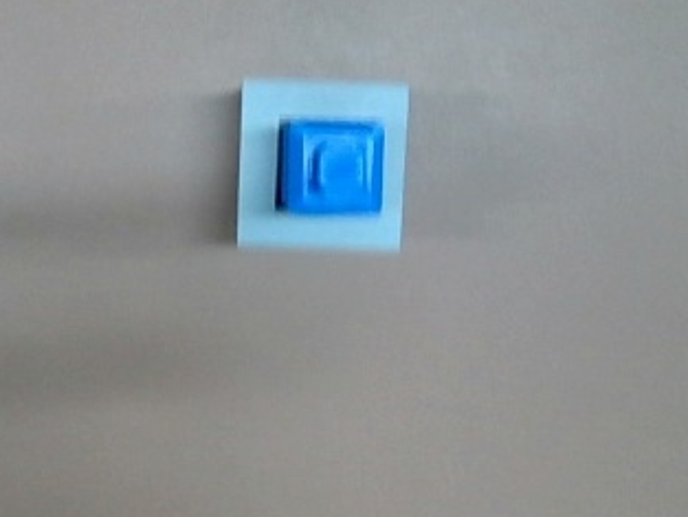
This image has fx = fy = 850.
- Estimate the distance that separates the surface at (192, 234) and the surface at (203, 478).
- 6.5 inches
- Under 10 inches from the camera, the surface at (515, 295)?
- Nope
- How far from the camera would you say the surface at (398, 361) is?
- 22.5 inches
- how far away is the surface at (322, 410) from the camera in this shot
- 22.4 inches
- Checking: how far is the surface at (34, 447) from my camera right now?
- 21.5 inches
